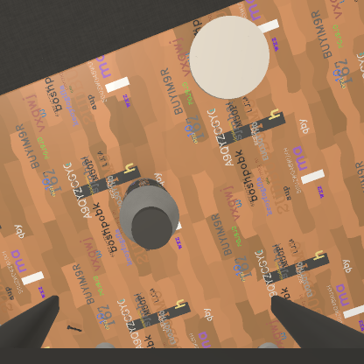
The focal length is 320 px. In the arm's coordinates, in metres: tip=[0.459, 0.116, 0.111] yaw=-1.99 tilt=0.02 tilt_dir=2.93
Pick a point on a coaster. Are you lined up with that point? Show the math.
Coaster: pixel (229, 57)
Where the gripper would land: (151, 232)
Offset right in the image ≈ 0.095 m
Offset up in the image ≈ 0.167 m
Image right, in the arm's axes = (cos(yaw), sin(yaw)) = (cos(-1.99), sin(-1.99)) = (-0.407, -0.913)
Image up, in the arm's axes = (-sin(yaw), cos(yaw)) = (0.913, -0.407)
Move = offset right * image right + offset up * image up = 0.095 * (-0.407, -0.913) + 0.167 * (0.913, -0.407) = (0.114, -0.155) m
New position = tip + move = (0.459, 0.116) + (0.114, -0.155) = (0.573, -0.039) m
Distance to move = sqrt(0.114^2 + (-0.155)^2) = 0.192 m
Lined up (within 0.02 m)? 0.192 >= 0.02, so no
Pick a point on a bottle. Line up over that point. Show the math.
Bottle: pixel (149, 219)
Where the gripper would land: (151, 232)
Offset right in the image ≈ -0.002 m
Offset up in the image ≈ 0.009 m
Image right, in the arm's axes = (cos(yaw), sin(yaw)) = (cos(-1.99), sin(-1.99)) = (-0.407, -0.913)
Image up, in the arm's axes = (-sin(yaw), cos(yaw)) = (0.913, -0.407)
Move = offset right * image right + offset up * image up = -0.002 * (-0.407, -0.913) + 0.009 * (0.913, -0.407) = (0.009, -0.002) m
New position = tip + move = (0.459, 0.116) + (0.009, -0.002) = (0.468, 0.114) m
Distance to move = sqrt(0.009^2 + (-0.002)^2) = 0.009 m
Lined up already (within 0.02 m)? 0.009 < 0.02, so yes
